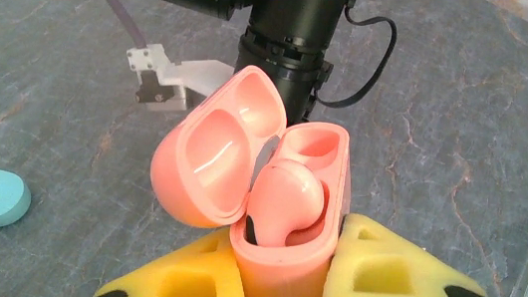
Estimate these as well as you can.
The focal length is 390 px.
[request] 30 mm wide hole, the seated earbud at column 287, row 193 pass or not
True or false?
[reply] true
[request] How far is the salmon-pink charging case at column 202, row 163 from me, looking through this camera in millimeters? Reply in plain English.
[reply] Close to 79 mm.
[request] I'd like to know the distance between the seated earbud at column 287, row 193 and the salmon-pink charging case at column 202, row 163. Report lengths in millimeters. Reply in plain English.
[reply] approx 19 mm
